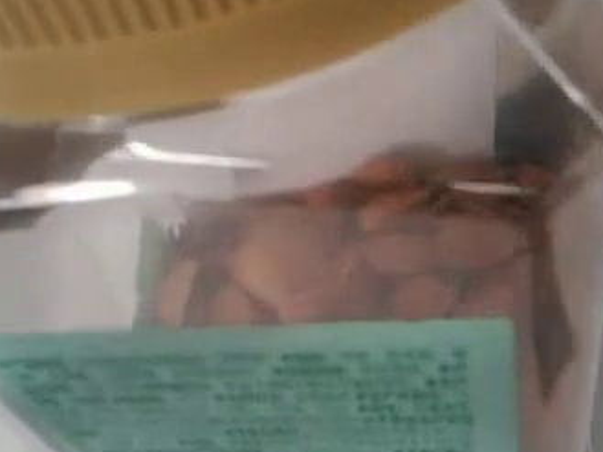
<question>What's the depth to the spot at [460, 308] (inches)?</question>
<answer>The depth is 3.5 inches.</answer>
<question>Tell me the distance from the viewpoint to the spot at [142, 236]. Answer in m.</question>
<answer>The camera is 0.096 metres from the spot at [142, 236].</answer>
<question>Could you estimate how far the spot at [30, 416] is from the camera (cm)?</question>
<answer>Close to 11.4 centimetres.</answer>
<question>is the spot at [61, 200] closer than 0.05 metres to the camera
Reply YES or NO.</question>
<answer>NO.</answer>
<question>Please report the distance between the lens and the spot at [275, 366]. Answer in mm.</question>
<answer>Approximately 98 millimetres.</answer>
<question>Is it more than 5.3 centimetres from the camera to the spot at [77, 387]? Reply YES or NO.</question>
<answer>YES.</answer>
